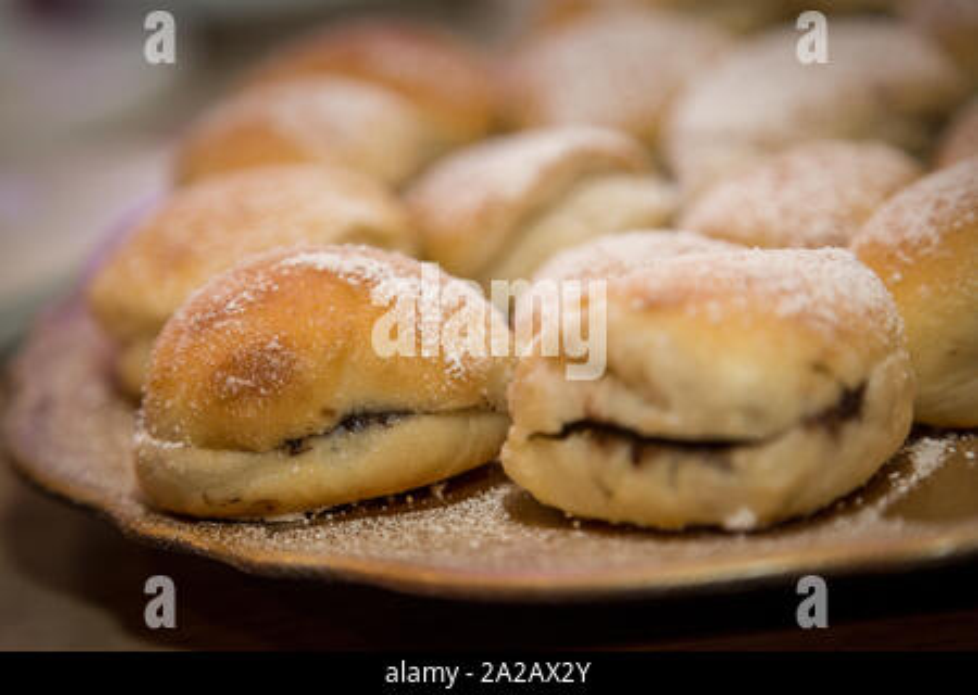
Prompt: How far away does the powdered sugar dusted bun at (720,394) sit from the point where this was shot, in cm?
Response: 28.5

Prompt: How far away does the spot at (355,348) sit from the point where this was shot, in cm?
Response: 32.5

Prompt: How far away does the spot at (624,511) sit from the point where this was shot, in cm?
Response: 30.1

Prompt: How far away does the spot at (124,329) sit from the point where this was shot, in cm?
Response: 39.5

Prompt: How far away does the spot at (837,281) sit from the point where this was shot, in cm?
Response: 30.3

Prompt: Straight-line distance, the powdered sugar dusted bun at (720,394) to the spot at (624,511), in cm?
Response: 3.0

